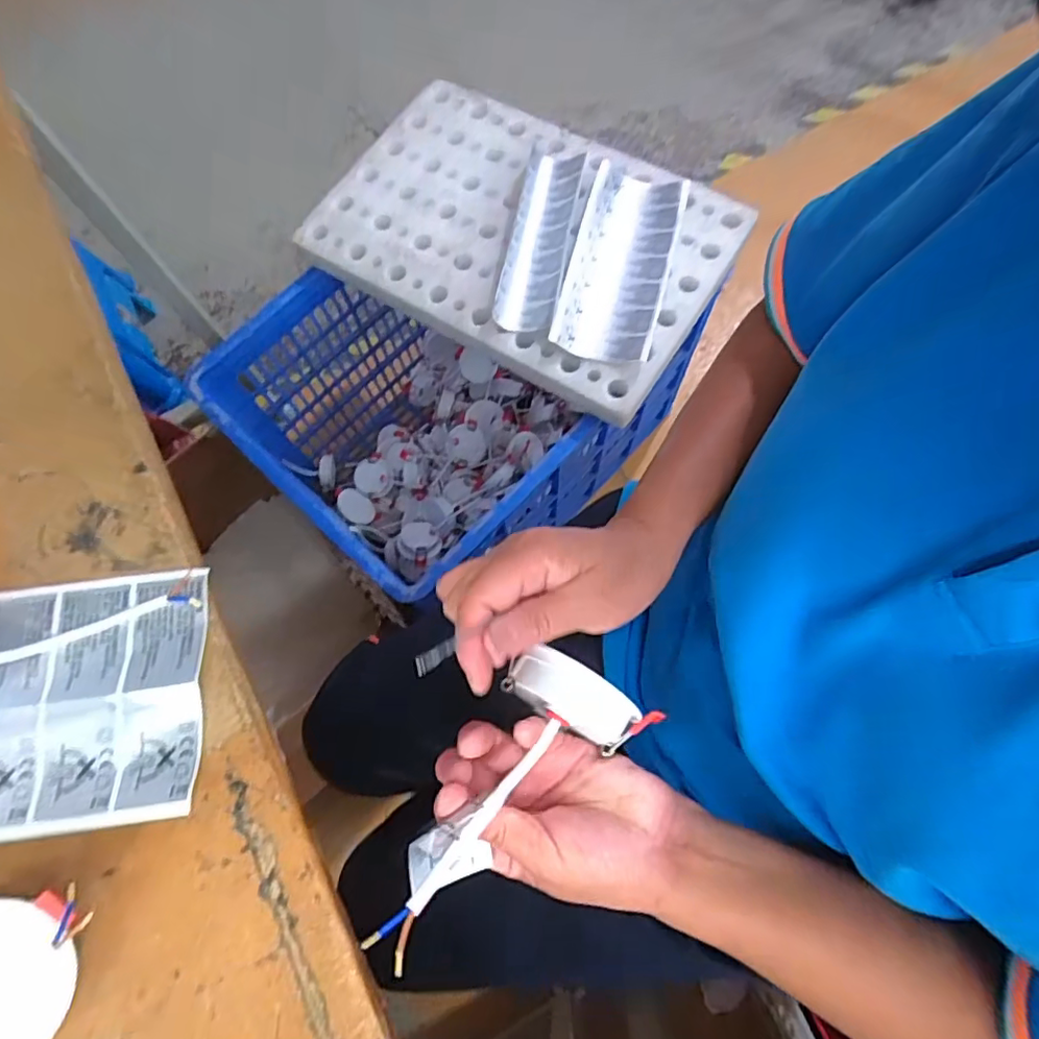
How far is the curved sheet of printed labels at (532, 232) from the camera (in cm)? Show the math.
Opposite edges: (559, 151), (518, 334)
True size ≈ 25.8 cm
Size in the image = √((559 − 518)² + (334 − 151)²) = 188 px
Focal length ≈ 590 px
Distance = focal length × true size / size in the image = 590 × 25.8 / 188 = 81.0 cm
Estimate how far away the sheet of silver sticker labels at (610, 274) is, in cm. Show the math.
Opposite edges: (641, 176), (593, 361)
True size ≈ 25.9 cm
Size in the image = √((641 − 593)² + (361 − 176)²) = 191 px
Distance = focal length × true size / size in the image = 590 × 25.9 / 191 = 80.0 cm
